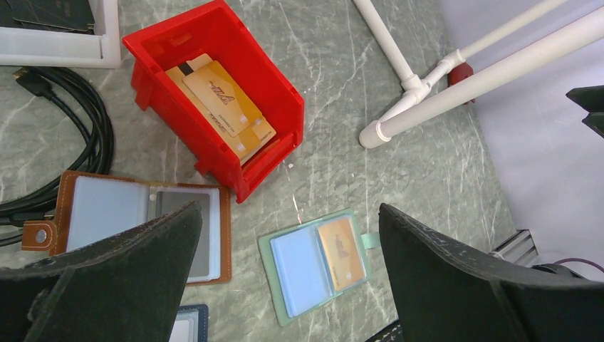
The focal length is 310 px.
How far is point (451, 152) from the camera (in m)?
0.652
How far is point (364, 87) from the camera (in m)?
0.539
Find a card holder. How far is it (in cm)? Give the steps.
Location: (309, 254)
Edge pixels: (306, 222), (331, 299)
Size in pixels = sqrt((331 - 306)^2 + (299 - 222)^2) = 81 px
True size ≈ 10.1 cm
Distance = focal length * true size / size in pixels = 310 * 10.1 / 81 = 38.7 cm
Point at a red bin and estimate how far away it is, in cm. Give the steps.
Location: (206, 30)
Edge pixels: (154, 24), (280, 162)
Size in pixels = sqrt((280 - 154)^2 + (162 - 24)^2) = 187 px
True size ≈ 18.5 cm
Distance = focal length * true size / size in pixels = 310 * 18.5 / 187 = 30.7 cm
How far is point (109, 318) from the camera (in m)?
0.079
